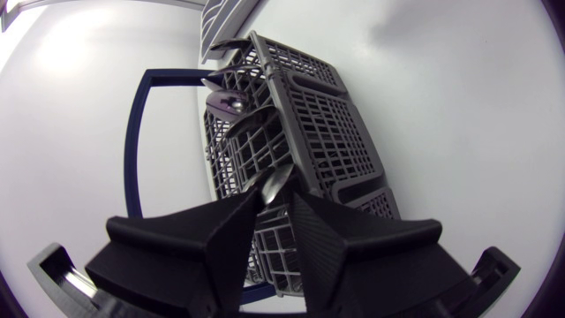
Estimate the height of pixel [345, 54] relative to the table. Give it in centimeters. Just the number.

0.0

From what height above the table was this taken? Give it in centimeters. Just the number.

20.2

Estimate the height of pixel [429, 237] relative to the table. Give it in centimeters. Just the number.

14.5

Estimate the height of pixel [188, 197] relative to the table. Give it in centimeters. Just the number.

6.6

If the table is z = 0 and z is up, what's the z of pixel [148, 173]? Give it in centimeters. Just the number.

18.7

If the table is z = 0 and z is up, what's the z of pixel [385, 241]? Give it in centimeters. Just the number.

16.0

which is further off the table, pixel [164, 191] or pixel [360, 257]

pixel [360, 257]

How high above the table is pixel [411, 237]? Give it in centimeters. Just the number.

15.2

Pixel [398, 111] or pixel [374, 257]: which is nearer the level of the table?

pixel [398, 111]

